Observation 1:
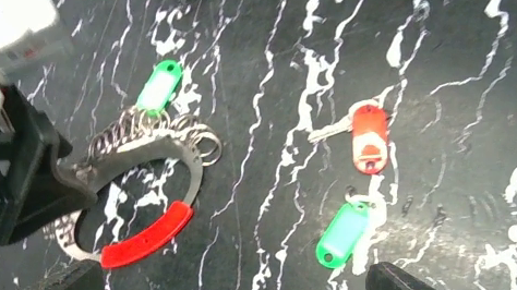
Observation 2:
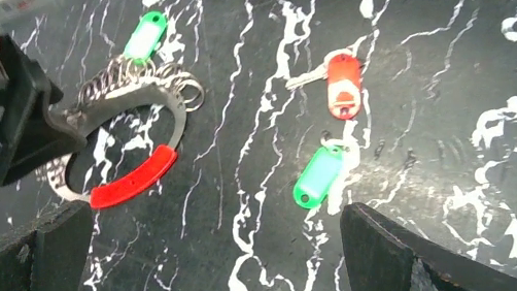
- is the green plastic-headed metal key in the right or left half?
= left
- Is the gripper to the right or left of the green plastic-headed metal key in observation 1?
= right
